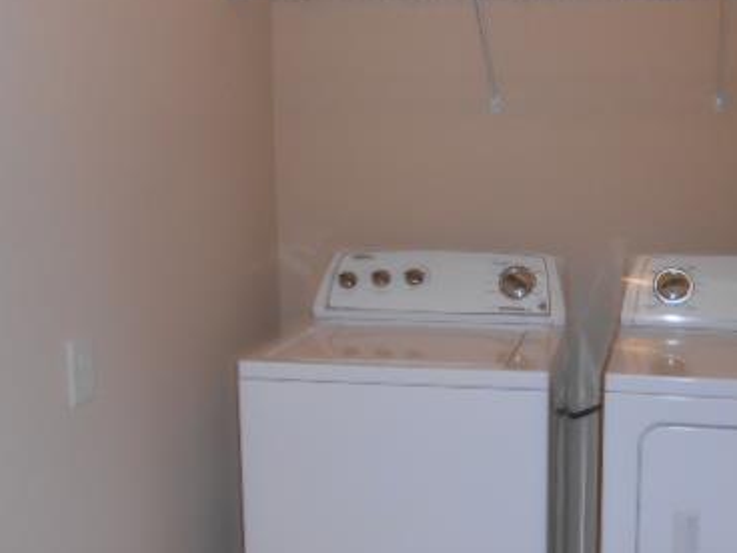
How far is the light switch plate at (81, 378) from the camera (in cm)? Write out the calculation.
Endpoints: (78, 339), (81, 405)
True span ≈ 12.4 cm
Apparent span = √((81 − 78)² + (405 − 339)²) = 66 px
Focal length ≈ 960 px
Depth = focal length × true span ÷ apparent span = 960 × 12.4 ÷ 66 = 180.4 cm
